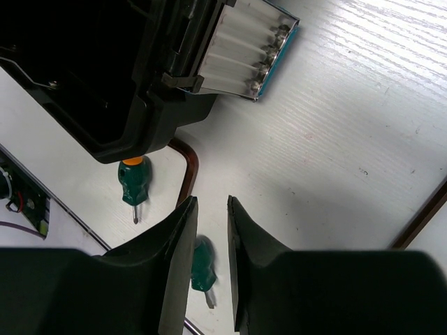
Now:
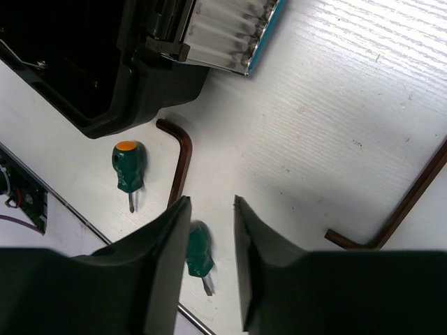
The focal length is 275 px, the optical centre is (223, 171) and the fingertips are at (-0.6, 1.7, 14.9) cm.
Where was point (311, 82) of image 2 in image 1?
[319, 110]
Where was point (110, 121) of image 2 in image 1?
[123, 150]
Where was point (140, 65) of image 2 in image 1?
[155, 99]
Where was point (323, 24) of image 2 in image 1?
[334, 55]
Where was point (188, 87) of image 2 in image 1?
[199, 112]
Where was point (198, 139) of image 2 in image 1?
[204, 156]
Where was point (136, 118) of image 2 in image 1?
[148, 149]
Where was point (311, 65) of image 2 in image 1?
[321, 93]
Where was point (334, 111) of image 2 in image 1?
[341, 139]
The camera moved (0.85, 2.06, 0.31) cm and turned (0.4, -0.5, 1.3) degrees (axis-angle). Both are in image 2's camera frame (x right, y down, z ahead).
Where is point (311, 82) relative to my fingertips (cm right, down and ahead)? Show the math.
Match in image 1: (319, 110)
Lens distortion: small
Corrected for the turn = (319, 110) rotated by (-0.4, 0.5, -1.3) degrees = (320, 110)
Shift in y = 110 − 82 = 28 px
Pixels from centre = 110 − 171 = -61 px
Depth = (focal length × move down − pixels from centre × move ahead) ÷ shift = (275 × 2.06 − (-61) × 0.31) ÷ 28 = (566.5 − (-18.91)) ÷ 28 = 585.41 ÷ 28 = 20.9 cm
Right of the camera = (x − centre x) × depth ÷ focal length = (311 − 223) × 20.9 ÷ 275 = 6.7 cm
Down from the camera = (y − centre y) × depth ÷ focal length = (82 − 171) × 20.9 ÷ 275 = -6.8 cm
Offset = (right, down, depth) − fingertips = (6.7, -6.8, 20.9) − (-0.6, 1.7, 14.9) = (7.3, -8.5, 6.0) cm
Would closing now pinch that exact spot? no
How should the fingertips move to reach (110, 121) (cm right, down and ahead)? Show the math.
Match in image 1: (123, 150)
Lens distortion: small
Corrected for the turn = (123, 150) rotated by (-0.4, 0.5, -1.3) degrees = (125, 154)
Shift in y = 154 − 121 = 33 px
Pixels from centre = 154 − 171 = -17 px
Depth = (focal length × move down − pixels from centre × move ahead) ÷ shift = (275 × 2.06 − (-17) × 0.31) ÷ 33 = (566.5 − (-5.27)) ÷ 33 = 571.77 ÷ 33 = 17.3 cm
Right of the camera = (x − centre x) × depth ÷ focal length = (110 − 223) × 17.3 ÷ 275 = -7.1 cm
Down from the camera = (y − centre y) × depth ÷ focal length = (121 − 171) × 17.3 ÷ 275 = -3.1 cm
Offset = (right, down, depth) − fingertips = (-7.1, -3.1, 17.3) − (-0.6, 1.7, 14.9) = (-6.5, -4.8, 2.4) cm
Would closing now pinch that exact spot? no
